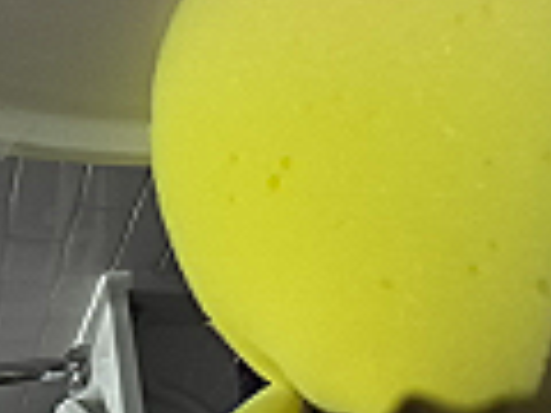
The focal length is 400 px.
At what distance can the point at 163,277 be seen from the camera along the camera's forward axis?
2.510 feet

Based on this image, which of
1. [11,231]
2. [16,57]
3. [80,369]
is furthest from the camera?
[80,369]

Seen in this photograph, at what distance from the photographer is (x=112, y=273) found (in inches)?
28.18

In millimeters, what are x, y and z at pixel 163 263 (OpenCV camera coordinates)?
(-204, 105, 737)

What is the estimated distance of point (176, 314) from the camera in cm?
81.7

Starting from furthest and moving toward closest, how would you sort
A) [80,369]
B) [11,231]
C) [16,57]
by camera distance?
1. [80,369]
2. [11,231]
3. [16,57]

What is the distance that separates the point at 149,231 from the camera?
2.191 ft

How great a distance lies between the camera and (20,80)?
0.160 m

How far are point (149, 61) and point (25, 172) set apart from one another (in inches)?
17.62

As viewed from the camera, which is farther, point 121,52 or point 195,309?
point 195,309

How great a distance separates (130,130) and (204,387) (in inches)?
28.86

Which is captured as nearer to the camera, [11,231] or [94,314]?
[11,231]

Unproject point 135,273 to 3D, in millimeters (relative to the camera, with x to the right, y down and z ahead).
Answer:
(-253, 121, 734)

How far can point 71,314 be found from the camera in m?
0.768

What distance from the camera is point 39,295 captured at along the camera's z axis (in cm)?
70.4

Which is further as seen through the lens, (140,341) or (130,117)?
(140,341)

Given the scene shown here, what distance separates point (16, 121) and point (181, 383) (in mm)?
725

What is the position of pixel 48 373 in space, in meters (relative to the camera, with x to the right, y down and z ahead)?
(-0.407, 0.301, 0.725)

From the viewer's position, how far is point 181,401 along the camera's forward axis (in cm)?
75.1

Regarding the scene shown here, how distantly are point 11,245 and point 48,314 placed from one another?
0.661 feet

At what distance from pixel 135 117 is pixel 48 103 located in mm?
33

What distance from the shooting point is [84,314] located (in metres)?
0.781

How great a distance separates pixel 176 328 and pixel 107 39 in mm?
780
